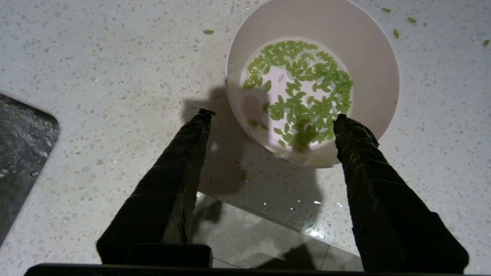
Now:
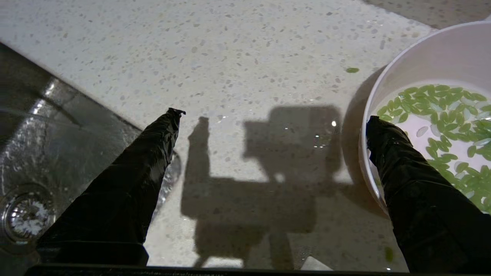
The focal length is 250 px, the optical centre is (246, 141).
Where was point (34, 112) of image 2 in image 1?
out of view
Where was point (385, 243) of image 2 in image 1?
[241, 167]
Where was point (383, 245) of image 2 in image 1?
[239, 169]
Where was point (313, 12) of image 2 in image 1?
out of view
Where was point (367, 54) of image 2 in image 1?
[220, 18]
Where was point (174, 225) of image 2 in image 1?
[59, 181]
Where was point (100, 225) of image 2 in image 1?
on the gripper
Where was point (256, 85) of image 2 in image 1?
[125, 48]
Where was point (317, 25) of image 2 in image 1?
out of view
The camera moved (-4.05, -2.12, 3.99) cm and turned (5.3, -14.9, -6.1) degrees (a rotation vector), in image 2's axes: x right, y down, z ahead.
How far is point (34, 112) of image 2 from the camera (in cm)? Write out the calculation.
Match in image 1: out of view, so can't triangulate
Estimated depth ≈ 43.7 cm
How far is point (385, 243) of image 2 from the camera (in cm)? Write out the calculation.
Match in image 1: (241, 167)
Lens distortion: small
Without the rotation = (241, 167) rotated by (-5.3, 14.9, 6.1) degrees = (303, 195)
Disparity in x = 303 − 385 = -82 px
Pixels from centre = 303 − 246 = 57 px
Depth = (focal length × move right − pixels from centre × move ahead) ÷ disparity = (250 × (-4.05) − 57 × 3.99) ÷ (-82) = (-1012.5 − 227.43) ÷ (-82) = -1239.93 ÷ (-82) = 15.1 cm
